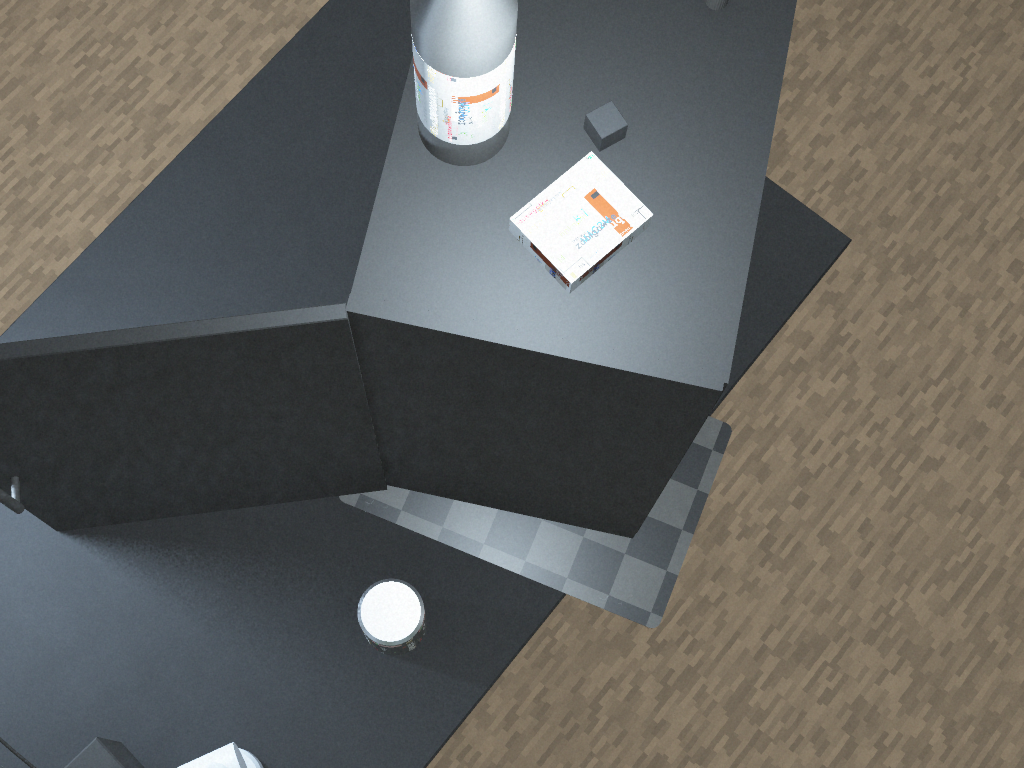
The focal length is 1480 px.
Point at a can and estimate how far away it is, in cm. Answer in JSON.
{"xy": [392, 616], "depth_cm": 162.7}
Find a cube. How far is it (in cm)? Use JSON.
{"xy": [605, 126], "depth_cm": 119.2}
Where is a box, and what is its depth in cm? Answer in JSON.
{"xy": [580, 222], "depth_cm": 116.7}
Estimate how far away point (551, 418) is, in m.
1.339
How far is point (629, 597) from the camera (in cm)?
175.0
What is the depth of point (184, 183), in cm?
188.2
